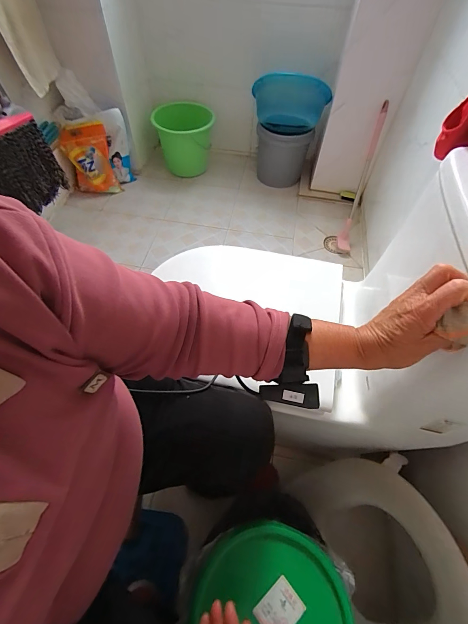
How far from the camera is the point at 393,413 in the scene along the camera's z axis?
0.513 m

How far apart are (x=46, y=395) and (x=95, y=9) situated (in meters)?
1.676

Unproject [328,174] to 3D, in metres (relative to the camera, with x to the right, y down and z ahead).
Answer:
(0.459, -0.667, 1.496)

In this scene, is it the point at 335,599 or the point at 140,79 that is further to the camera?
the point at 140,79

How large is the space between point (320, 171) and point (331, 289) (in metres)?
1.030

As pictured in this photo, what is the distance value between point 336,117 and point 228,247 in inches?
38.83

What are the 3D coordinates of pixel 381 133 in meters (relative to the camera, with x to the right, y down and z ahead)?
(0.595, -0.721, 1.250)

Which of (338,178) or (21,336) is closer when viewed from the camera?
(21,336)

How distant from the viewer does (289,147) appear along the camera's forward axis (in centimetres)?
141.9

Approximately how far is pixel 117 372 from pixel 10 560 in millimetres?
158

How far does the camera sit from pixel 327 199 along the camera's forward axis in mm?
1550

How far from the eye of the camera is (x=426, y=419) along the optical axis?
476mm

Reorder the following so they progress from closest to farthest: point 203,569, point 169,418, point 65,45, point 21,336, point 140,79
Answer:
point 21,336
point 169,418
point 203,569
point 65,45
point 140,79

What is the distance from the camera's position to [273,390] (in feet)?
1.223

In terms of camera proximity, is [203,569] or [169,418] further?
[203,569]

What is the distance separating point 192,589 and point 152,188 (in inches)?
64.23

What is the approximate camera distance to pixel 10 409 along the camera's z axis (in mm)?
207

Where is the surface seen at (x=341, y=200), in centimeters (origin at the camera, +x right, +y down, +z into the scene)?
(53.1, -55.1, 152.9)

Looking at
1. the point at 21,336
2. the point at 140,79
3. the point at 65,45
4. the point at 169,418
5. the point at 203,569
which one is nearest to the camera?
the point at 21,336

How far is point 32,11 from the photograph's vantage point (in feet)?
3.810

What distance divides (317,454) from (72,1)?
6.041 ft

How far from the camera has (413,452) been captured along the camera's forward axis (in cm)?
62.1

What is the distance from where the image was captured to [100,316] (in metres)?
0.256
